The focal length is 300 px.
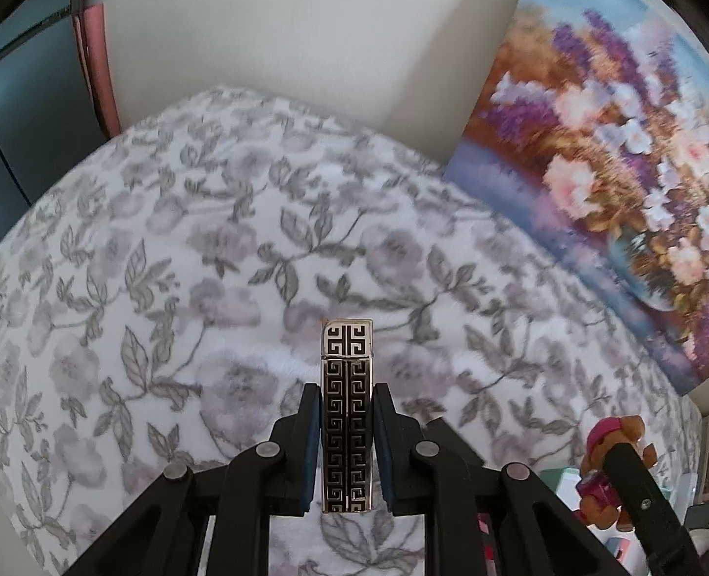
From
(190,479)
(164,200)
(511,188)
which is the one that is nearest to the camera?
(190,479)

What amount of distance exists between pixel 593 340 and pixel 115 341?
0.52m

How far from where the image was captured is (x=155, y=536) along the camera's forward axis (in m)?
0.04

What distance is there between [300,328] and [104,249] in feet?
0.80

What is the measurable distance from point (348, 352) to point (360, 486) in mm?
56

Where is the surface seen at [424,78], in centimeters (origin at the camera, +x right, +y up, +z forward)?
(10.6, 31.2, 35.9)

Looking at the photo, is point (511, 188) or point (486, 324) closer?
point (486, 324)

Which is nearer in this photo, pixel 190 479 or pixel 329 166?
pixel 190 479

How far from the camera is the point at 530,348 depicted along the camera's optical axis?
26.5cm

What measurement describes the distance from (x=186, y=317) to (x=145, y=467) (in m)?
0.13

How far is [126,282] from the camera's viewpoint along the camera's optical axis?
0.23 m

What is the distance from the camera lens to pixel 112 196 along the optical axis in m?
0.29

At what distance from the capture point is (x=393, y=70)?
373mm

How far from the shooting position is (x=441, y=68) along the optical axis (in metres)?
0.34

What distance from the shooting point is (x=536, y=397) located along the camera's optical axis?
0.24m

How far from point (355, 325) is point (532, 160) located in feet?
1.09

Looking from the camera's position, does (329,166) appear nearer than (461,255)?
No

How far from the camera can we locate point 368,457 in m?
0.10

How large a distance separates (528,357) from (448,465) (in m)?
0.24

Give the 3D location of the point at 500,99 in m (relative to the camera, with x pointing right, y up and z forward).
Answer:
(0.174, 0.229, 0.279)

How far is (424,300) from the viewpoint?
10.74 inches

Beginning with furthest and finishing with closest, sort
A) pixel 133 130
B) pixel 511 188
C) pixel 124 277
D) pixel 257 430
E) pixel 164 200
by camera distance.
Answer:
pixel 133 130, pixel 511 188, pixel 164 200, pixel 124 277, pixel 257 430

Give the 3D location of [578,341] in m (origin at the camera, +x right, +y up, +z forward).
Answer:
(0.267, -0.055, 0.281)
